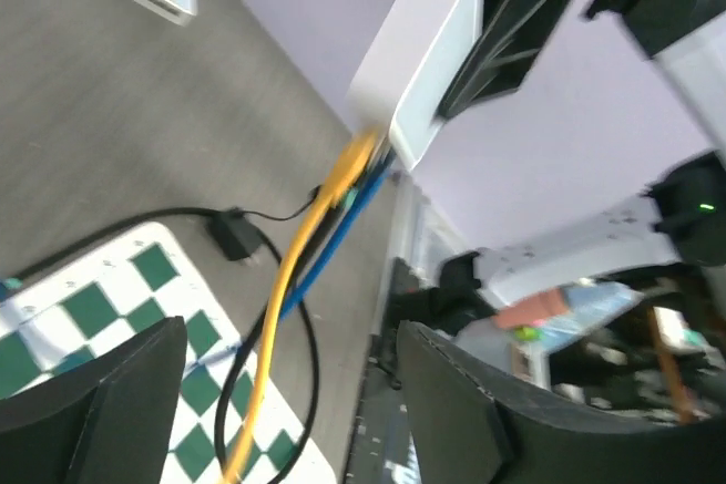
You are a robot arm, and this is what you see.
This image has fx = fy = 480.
In this image, is the plug seen at 234,233 narrower than 0.08m? Return a boolean.

true

Where along the depth axis is the plug seen at 234,233, counting from the camera? (Unit: meters) Just the number.

0.488

